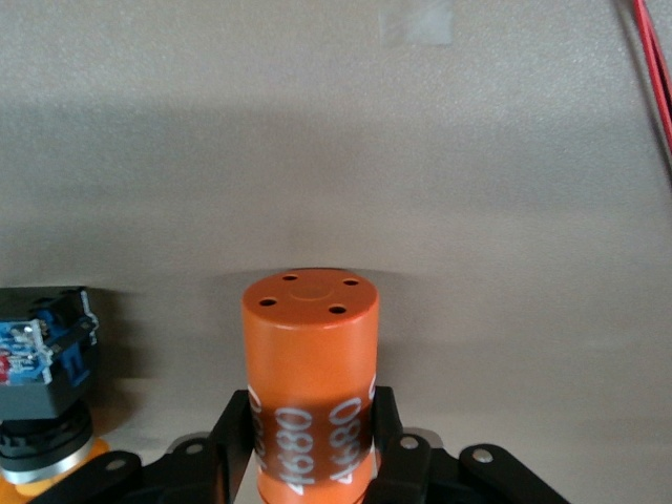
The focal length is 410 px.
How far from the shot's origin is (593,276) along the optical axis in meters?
0.16

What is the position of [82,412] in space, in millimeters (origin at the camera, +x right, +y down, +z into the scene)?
(-101, 61, 159)

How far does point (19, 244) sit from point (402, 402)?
16.4cm

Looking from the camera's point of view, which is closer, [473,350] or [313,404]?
[313,404]

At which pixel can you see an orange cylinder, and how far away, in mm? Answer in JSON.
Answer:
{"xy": [312, 385], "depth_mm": 121}

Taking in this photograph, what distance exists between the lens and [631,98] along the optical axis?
13.8 centimetres

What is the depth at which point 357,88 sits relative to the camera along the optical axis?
0.442ft

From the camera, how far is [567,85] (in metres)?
0.14

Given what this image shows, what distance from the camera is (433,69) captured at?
13.3 cm

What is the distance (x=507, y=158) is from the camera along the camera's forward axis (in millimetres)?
143

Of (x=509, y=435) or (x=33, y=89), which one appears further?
(x=509, y=435)

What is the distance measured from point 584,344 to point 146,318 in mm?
181

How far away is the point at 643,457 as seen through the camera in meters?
0.19

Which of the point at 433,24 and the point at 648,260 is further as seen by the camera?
the point at 648,260

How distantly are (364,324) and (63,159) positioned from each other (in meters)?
0.12

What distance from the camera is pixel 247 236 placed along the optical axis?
0.496 ft

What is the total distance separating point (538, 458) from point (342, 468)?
11.1 cm

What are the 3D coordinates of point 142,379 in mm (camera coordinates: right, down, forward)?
(-84, 52, 171)
